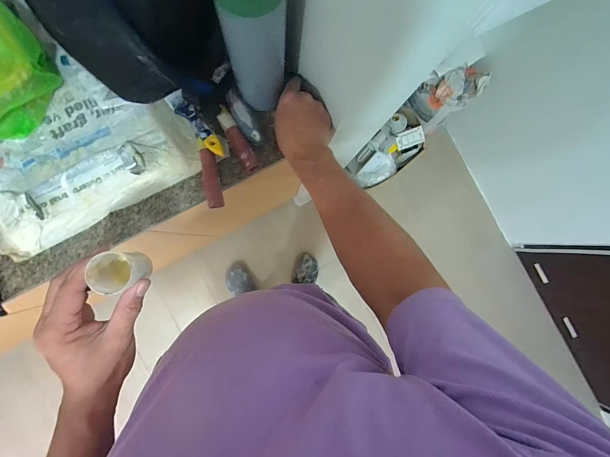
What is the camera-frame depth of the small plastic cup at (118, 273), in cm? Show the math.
Edge pixels: (84, 272), (152, 272)
True size across the line of sight ≈ 7.0 cm
Size in pixels = 152 − 84 = 68 px
Focal length ≈ 290 px
Distance from the camera = focal length × true size / size in pixels = 290 × 7.0 / 68 = 29.9 cm
